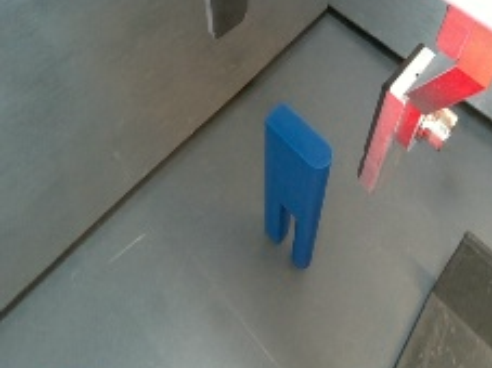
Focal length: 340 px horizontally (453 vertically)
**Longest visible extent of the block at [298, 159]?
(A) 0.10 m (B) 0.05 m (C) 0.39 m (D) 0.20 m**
(A) 0.10 m

